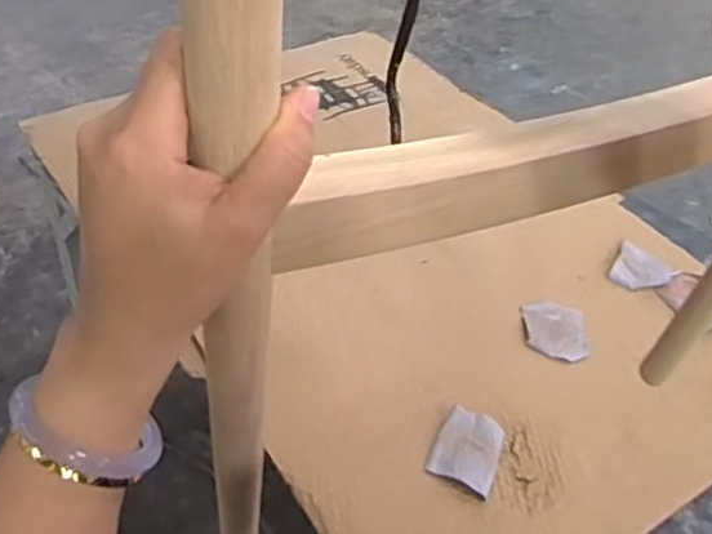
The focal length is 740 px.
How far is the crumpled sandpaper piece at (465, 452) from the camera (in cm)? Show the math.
Opposite edges: (485, 414), (459, 484)
True span: about 11.1 cm
Span in the image = sqrt((485 - 459)^2 + (484 - 414)^2) = 75 px
Distance from the camera = focal length * true span / span in the image = 740 * 11.1 / 75 = 109.5 cm
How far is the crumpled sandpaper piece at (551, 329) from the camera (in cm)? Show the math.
Opposite edges: (524, 333), (588, 333)
True span: about 11.2 cm
Span in the image = 588 - 524 = 64 px
Distance from the camera = focal length * true span / span in the image = 740 * 11.2 / 64 = 129.5 cm
